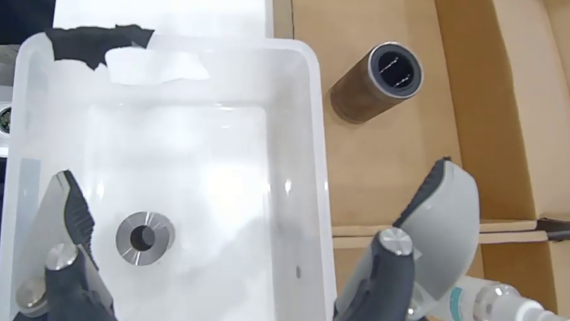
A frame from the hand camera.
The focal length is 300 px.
- Not the length, the width: how wide is the dark cylindrical sleeve seen at [378, 81]? A rough figure will do.
- Approximately 51 millimeters
- Whats the length of the dark cylindrical sleeve seen at [378, 81]
A rough figure will do.
- Approximately 84 millimeters
- I'm trying to figure out if the dark cylindrical sleeve seen at [378, 81] or the small white spray bottle seen at [506, 315] is closer to the camera. Which?
- The small white spray bottle
